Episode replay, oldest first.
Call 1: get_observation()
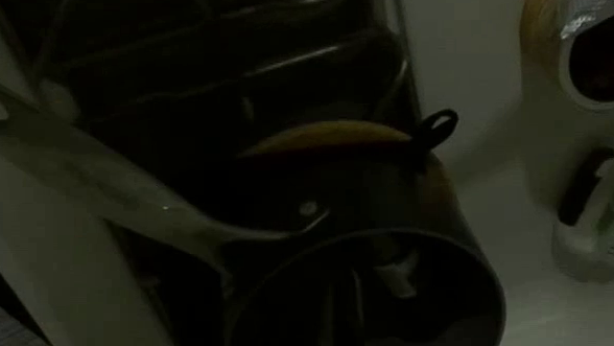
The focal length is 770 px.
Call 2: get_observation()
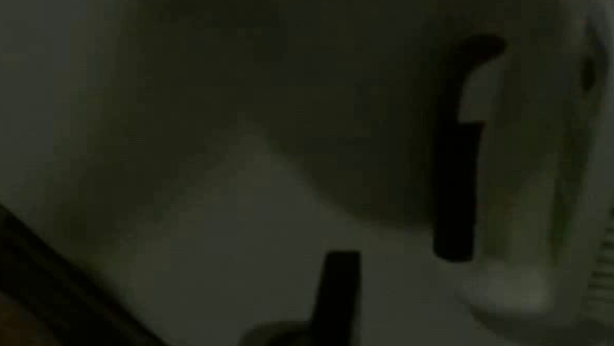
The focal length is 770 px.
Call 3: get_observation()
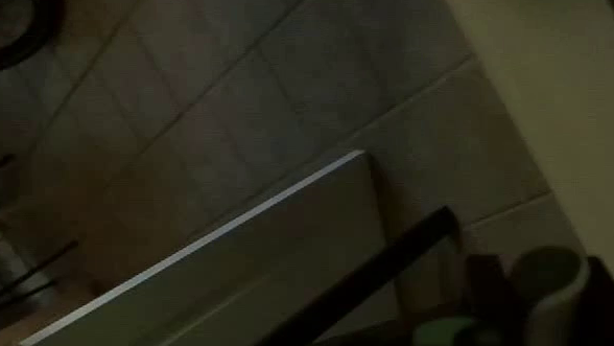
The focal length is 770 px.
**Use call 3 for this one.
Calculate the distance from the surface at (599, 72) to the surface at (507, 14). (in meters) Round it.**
0.05 m

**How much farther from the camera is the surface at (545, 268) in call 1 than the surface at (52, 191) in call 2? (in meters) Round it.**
0.41 m

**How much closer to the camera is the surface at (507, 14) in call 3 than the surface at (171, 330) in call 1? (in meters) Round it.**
0.21 m

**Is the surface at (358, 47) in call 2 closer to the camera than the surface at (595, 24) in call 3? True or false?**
True

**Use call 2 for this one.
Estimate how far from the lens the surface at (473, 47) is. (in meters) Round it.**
0.22 m

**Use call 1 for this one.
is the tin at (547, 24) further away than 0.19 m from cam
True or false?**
True

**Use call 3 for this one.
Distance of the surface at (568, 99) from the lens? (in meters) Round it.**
0.35 m

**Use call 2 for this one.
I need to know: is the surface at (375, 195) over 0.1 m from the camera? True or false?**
True

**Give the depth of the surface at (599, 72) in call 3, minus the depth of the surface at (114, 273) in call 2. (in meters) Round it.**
0.10 m

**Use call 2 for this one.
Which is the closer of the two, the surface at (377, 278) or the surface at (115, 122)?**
The surface at (115, 122)

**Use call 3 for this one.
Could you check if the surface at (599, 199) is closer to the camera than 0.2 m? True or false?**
False

